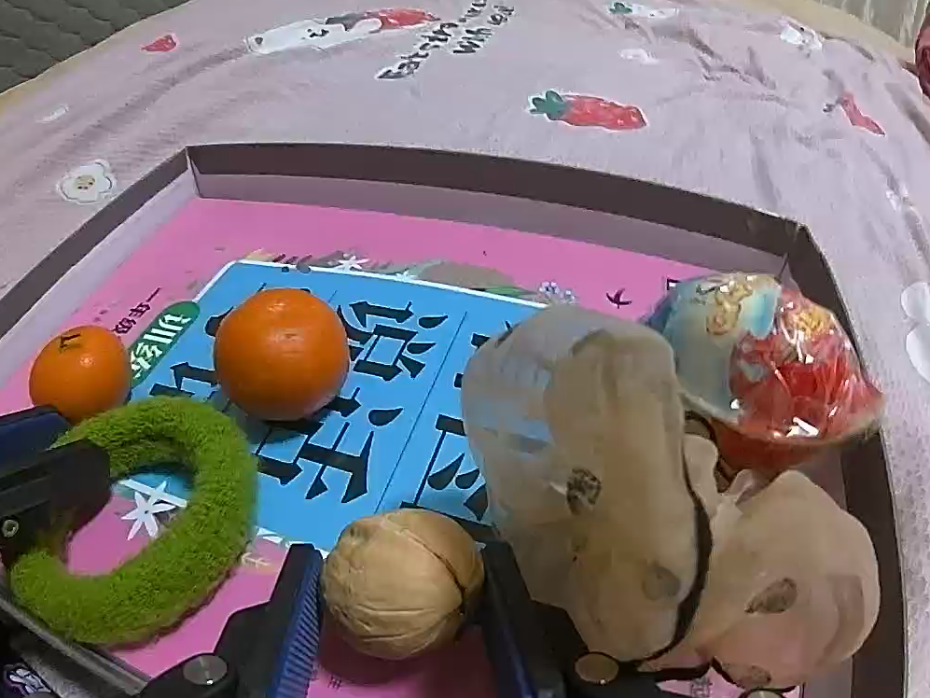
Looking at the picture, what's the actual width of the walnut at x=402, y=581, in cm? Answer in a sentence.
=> Measured across, the walnut at x=402, y=581 comes to 3.1 cm.
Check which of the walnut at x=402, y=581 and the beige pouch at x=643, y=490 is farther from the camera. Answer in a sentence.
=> Of the two, the walnut at x=402, y=581 and the beige pouch at x=643, y=490, the farther is the walnut.
